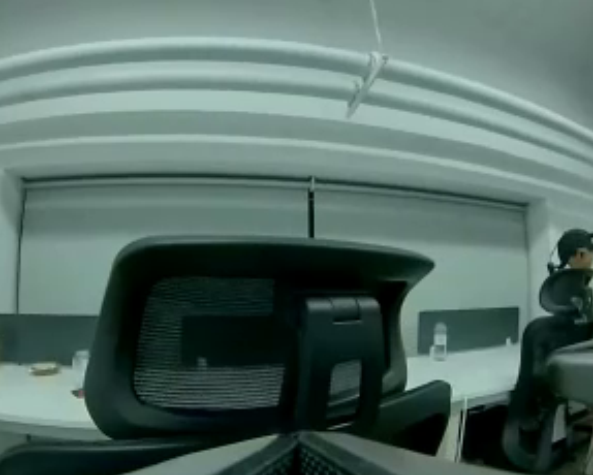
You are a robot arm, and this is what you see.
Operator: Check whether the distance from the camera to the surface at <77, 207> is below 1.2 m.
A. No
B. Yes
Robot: A
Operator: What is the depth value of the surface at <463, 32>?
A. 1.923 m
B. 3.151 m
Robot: A
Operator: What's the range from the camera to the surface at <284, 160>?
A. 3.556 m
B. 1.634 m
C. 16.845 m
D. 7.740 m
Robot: B
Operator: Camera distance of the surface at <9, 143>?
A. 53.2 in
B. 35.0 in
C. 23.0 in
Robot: A
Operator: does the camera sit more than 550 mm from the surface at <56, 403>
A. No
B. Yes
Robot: B
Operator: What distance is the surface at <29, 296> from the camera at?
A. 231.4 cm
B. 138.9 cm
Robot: B
